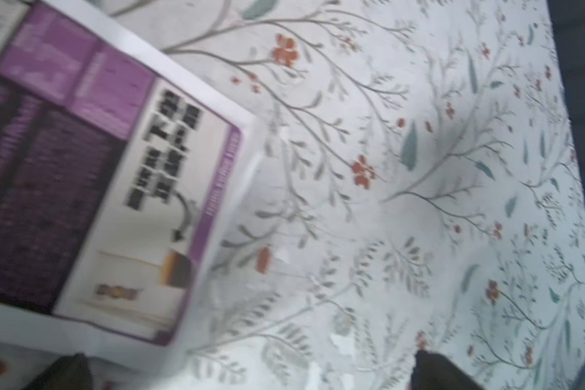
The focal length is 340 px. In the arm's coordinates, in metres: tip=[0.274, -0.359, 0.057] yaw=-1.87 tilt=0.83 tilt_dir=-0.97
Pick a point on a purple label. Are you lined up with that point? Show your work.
Purple label: pixel (50, 48)
Where the gripper would land if it went straight down: (187, 337)
Gap right in the picture ≈ -0.051 m
Gap up in the picture ≈ 0.091 m
Picture right, in the arm's axes = (cos(yaw), sin(yaw)) = (cos(-1.87), sin(-1.87)) = (-0.295, -0.956)
Picture up, in the arm's axes = (-sin(yaw), cos(yaw)) = (0.956, -0.295)
Move = gap right · picture right + gap up · picture up = -0.051 · (-0.295, -0.956) + 0.091 · (0.956, -0.295) = (0.102, 0.022) m
Goal = tip + move = (0.274, -0.359) + (0.102, 0.022) = (0.376, -0.337) m
Distance to move = √(0.102² + 0.022²) = 0.104 m
Lined up (within 0.02 m)? 0.104 ≥ 0.02, so no
